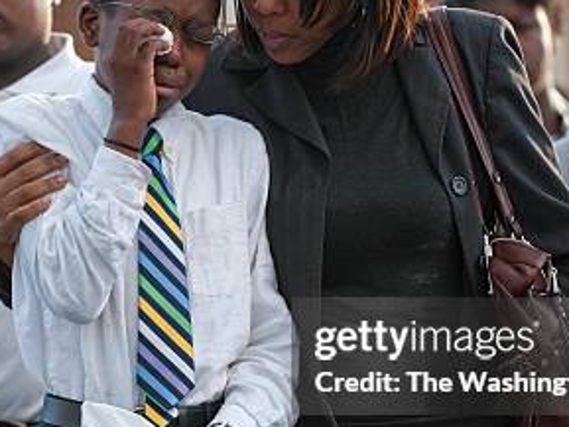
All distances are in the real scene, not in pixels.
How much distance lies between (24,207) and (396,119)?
83 cm

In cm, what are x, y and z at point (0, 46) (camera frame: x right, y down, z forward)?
(-68, -40, 1007)

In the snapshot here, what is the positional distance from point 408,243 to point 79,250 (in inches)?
30.3

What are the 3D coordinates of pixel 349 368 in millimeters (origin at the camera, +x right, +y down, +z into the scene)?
(117, 281, 7563)

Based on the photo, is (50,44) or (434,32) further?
(50,44)

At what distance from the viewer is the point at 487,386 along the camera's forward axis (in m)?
7.76

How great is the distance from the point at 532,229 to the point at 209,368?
88cm

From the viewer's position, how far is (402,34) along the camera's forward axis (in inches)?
308

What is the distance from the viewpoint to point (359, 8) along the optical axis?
771 cm

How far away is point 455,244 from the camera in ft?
25.3

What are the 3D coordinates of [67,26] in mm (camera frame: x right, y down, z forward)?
(-1196, -1033, 23074)

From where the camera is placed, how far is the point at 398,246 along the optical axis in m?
7.62

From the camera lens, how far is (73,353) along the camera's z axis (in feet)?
24.0

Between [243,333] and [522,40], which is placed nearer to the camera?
[243,333]

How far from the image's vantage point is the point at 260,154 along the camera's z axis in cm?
770

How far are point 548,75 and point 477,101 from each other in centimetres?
424

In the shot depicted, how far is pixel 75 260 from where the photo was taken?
7079 mm

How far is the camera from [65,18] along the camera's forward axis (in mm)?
23402

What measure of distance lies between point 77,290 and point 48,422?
391 millimetres

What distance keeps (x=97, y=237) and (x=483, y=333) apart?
990 mm

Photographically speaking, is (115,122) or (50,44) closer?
(115,122)
